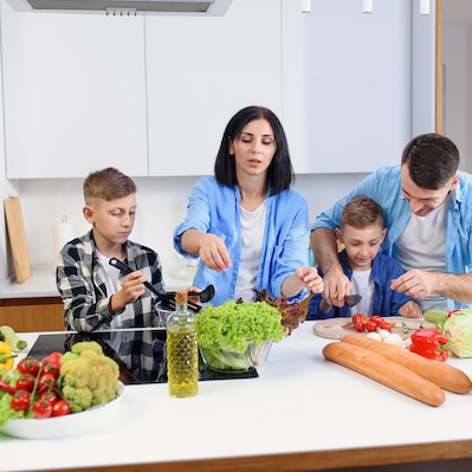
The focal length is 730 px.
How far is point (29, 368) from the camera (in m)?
1.483
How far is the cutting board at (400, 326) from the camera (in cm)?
225.7
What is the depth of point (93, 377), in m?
1.482
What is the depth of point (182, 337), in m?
1.667
